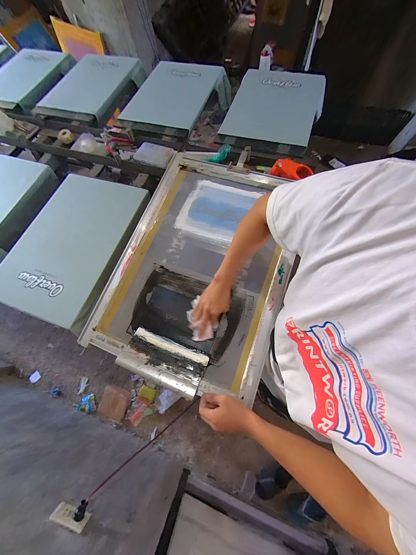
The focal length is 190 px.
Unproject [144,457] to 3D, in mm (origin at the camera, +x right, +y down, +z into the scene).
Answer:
(-358, 1012, 1056)

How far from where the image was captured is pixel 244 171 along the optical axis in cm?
67.7

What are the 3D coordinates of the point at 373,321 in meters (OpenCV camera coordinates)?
(0.179, 0.047, 0.202)

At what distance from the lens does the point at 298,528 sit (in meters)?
0.983

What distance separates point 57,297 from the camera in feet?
2.151

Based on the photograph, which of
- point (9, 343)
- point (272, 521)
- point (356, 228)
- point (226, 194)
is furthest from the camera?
point (9, 343)

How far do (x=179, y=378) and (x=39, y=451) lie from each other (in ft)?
3.315

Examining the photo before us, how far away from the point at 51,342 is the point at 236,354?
1.667m

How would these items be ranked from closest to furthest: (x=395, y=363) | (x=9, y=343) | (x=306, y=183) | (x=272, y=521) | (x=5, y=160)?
(x=395, y=363) → (x=306, y=183) → (x=5, y=160) → (x=272, y=521) → (x=9, y=343)

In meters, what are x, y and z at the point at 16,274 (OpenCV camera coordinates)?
(-0.716, -0.010, 0.703)

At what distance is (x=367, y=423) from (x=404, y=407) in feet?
0.205

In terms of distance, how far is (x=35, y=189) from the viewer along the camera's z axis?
2.919ft

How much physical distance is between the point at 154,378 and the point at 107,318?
0.245 m

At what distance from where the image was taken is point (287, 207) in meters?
0.334

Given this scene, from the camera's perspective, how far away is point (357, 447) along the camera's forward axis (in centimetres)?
22.6

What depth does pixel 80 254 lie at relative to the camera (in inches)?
28.16

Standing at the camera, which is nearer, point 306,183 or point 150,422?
point 306,183

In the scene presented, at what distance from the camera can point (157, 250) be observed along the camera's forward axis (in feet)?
2.183

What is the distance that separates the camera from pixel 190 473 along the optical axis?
1.095m

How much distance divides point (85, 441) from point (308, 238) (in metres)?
1.502

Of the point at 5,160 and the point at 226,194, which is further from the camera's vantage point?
the point at 5,160

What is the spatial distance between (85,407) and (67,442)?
0.295 m
